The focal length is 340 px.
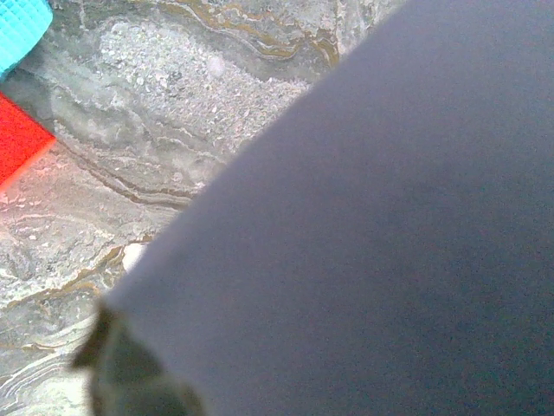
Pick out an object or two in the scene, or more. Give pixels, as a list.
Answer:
- box (371, 224)

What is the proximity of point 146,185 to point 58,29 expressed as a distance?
8.9 centimetres

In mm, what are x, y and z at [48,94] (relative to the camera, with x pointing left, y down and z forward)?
(118, -58, 169)

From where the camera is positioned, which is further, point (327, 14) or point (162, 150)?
point (327, 14)

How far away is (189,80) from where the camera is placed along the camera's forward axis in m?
0.20

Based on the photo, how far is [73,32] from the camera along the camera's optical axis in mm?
171

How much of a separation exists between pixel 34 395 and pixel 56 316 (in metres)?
0.04

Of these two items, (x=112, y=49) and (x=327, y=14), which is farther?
(x=327, y=14)

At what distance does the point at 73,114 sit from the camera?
176mm

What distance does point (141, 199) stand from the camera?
200 millimetres

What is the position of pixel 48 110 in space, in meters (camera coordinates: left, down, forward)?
(0.118, -0.050, 0.170)

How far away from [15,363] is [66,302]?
3.8 centimetres

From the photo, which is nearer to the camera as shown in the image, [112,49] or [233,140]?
[112,49]

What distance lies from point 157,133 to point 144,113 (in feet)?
0.04

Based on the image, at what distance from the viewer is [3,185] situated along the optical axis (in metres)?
0.14

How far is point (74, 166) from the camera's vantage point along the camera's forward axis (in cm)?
18.0

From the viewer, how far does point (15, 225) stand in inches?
6.68

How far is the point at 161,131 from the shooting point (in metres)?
0.20
